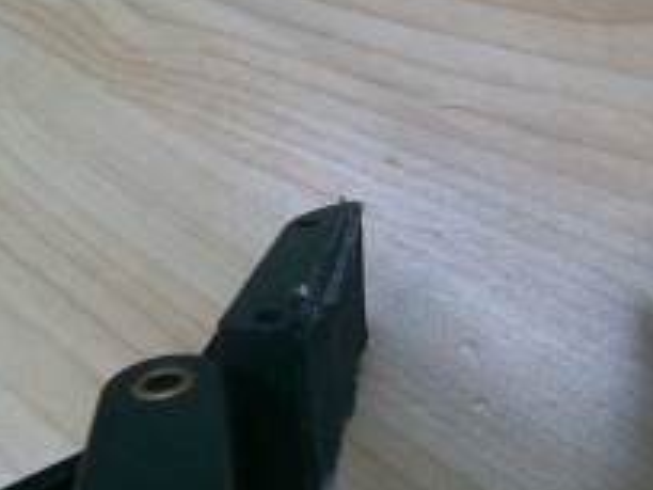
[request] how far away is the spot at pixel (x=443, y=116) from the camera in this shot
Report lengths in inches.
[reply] Approximately 5 inches.
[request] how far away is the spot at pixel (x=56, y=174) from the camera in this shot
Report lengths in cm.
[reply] Roughly 14 centimeters from the viewpoint.
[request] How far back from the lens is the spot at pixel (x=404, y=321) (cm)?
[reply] It's 11 centimeters away.
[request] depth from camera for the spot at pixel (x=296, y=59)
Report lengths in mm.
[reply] Depth: 141 millimeters.
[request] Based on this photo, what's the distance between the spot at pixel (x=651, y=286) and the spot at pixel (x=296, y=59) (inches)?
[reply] About 3 inches, straight-line.
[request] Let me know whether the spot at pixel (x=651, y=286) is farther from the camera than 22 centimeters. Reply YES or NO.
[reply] NO
